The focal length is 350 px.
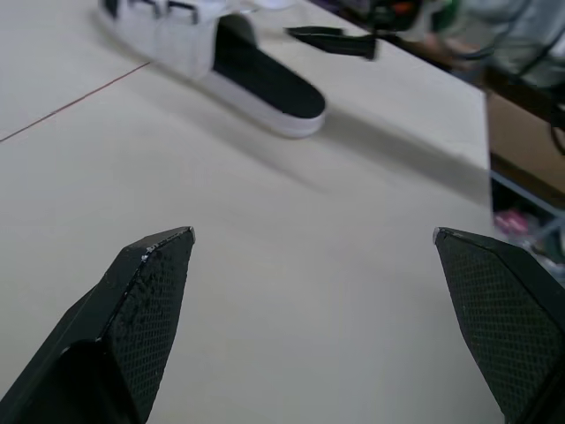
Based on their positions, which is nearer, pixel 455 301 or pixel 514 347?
pixel 514 347

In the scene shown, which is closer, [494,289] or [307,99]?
[494,289]

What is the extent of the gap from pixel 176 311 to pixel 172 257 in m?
0.014

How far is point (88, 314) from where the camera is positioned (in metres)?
0.059

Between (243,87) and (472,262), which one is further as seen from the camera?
(243,87)

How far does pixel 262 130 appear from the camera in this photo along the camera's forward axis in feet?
1.143

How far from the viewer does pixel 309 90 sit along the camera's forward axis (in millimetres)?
380

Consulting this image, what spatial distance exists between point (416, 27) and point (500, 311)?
1.065 ft

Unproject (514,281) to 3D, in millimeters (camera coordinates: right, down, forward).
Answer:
(45, 13, 67)

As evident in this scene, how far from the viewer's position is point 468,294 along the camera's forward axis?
3.31 inches

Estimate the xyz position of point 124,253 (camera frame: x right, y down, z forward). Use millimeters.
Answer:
(-34, 9, 73)

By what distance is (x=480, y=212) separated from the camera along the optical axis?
40.0cm

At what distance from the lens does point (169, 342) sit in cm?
8.0

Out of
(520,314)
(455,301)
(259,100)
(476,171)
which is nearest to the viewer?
(520,314)

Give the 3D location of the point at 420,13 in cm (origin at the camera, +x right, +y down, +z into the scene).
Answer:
(12.5, -18.1, 31.3)

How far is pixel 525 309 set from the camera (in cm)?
6.3

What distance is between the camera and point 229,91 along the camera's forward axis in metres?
0.333

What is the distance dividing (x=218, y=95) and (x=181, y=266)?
11.07 inches

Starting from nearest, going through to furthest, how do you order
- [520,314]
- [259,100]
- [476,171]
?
[520,314], [259,100], [476,171]

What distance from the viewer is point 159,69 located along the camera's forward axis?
0.351 metres

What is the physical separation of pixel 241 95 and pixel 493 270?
0.300m

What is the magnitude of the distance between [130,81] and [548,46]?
1.335 ft
